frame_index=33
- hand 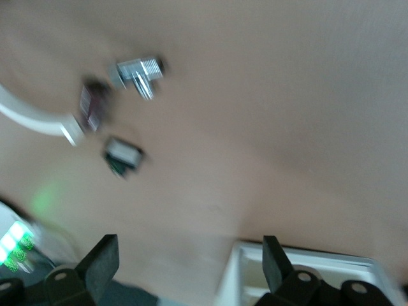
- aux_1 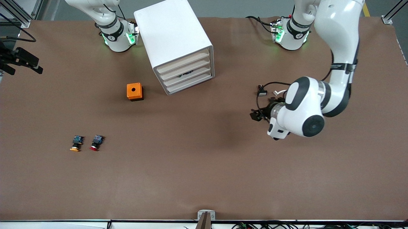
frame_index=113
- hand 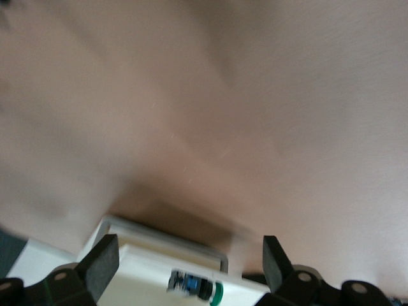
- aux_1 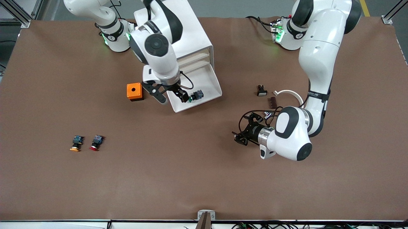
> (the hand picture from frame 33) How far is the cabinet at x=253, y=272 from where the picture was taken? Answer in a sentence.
I'd say 46.2 cm.
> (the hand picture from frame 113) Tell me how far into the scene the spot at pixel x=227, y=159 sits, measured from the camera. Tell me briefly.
Maybe 27.7 cm.
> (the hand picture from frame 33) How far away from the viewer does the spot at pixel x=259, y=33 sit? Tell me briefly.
Roughly 23.7 cm from the viewpoint.
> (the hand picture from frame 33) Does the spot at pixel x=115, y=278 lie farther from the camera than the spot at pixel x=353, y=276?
Yes
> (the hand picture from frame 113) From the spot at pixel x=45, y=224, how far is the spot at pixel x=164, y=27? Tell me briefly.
About 57.4 cm.
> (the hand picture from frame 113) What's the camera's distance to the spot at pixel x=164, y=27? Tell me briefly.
Roughly 17.4 cm from the viewpoint.
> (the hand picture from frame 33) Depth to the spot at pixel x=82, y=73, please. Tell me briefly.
Maybe 28.8 cm.
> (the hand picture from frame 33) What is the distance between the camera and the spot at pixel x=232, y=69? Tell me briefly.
26.4 cm from the camera.
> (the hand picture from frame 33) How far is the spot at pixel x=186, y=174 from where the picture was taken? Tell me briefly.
Somewhere near 38.5 cm.
